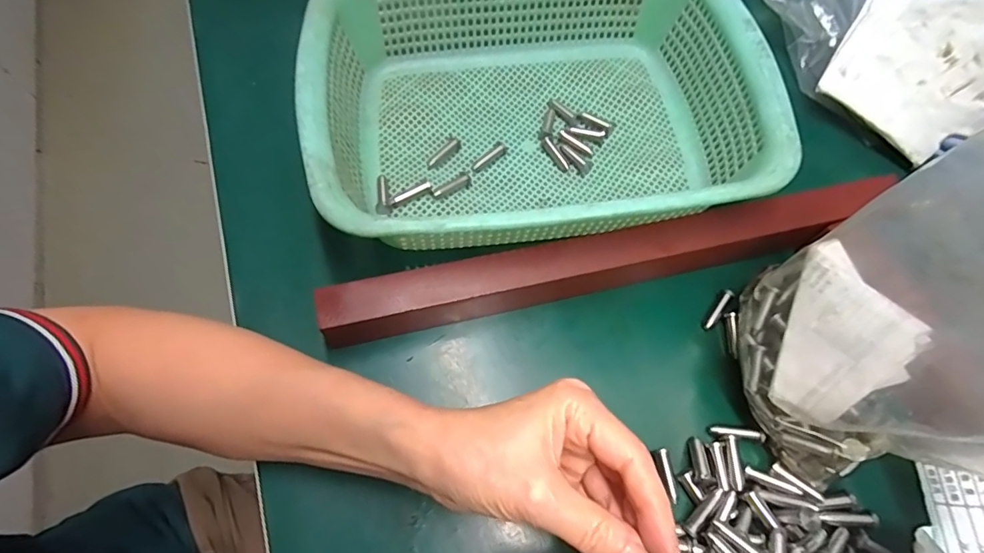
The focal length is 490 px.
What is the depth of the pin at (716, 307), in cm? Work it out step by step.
Endpoints: (730, 289), (702, 329)
Actual size ≈ 3.3 cm
Size in the image = sqrt((730 - 702)^2 + (329 - 289)^2) = 49 px
Distance = focal length * actual size / size in the image = 490 * 3.3 / 49 = 33.0 cm
